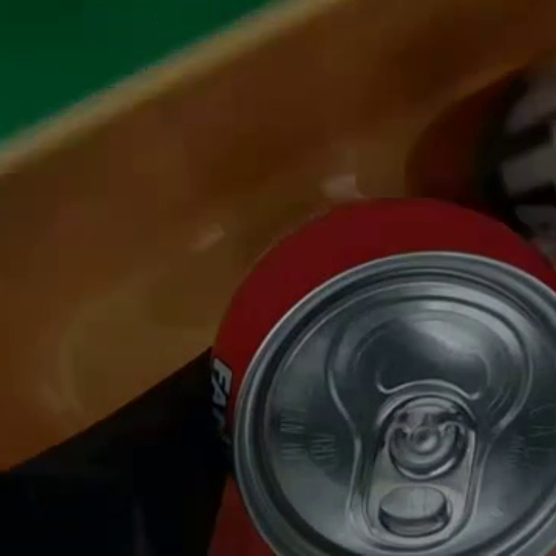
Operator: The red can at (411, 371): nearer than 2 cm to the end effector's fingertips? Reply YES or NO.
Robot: NO.
